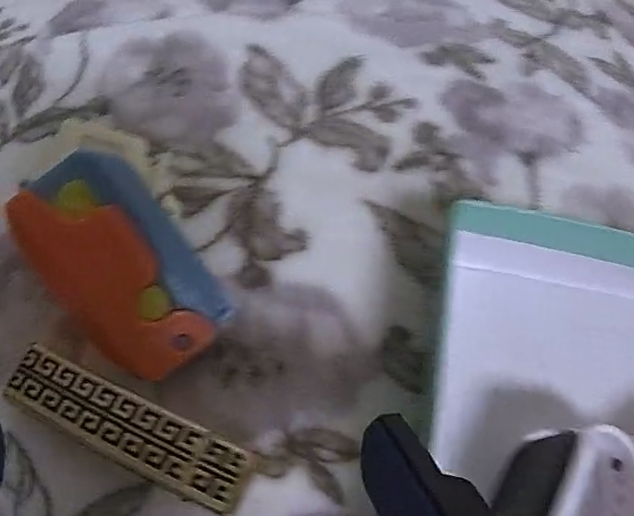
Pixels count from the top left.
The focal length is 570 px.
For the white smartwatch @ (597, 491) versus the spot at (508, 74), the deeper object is the spot at (508, 74).
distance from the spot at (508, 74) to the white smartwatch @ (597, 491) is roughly 19.1 cm
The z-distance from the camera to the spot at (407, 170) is 22.5 cm.
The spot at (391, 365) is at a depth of 18.4 cm.
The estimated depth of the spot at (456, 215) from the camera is 17.9 cm.
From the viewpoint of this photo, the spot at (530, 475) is 14.5 cm away.
